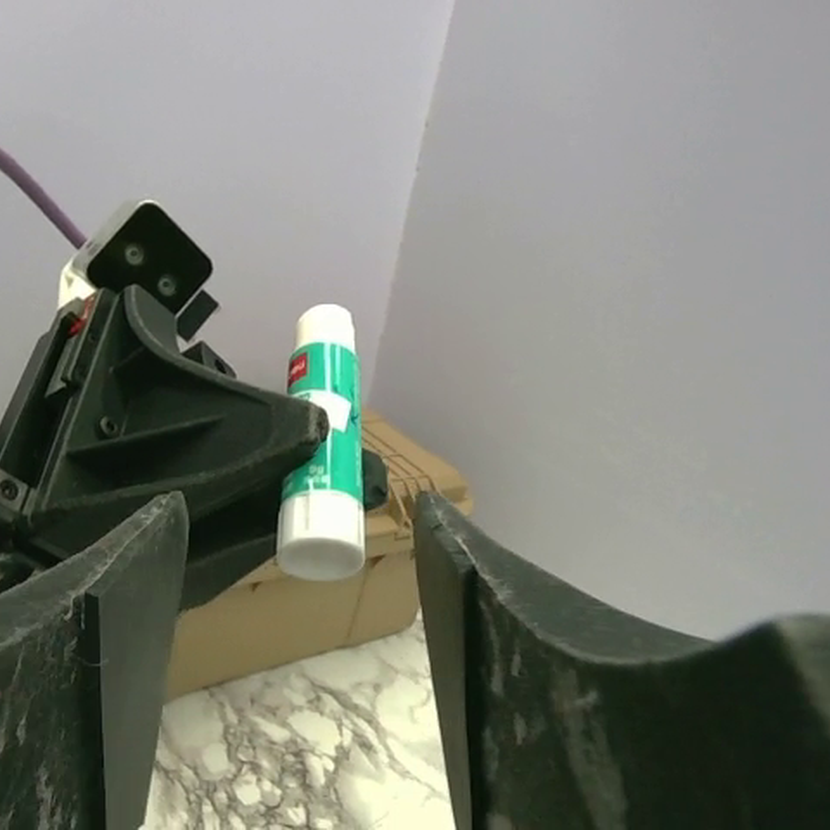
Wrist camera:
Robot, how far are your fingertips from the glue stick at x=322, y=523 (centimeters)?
0.7 centimeters
